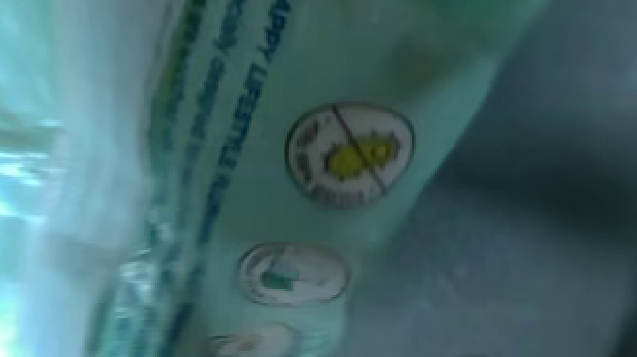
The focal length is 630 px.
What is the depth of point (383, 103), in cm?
7.5
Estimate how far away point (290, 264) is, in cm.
8.3
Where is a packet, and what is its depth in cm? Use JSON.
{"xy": [360, 8], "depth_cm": 7.0}
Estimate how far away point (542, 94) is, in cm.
8.8
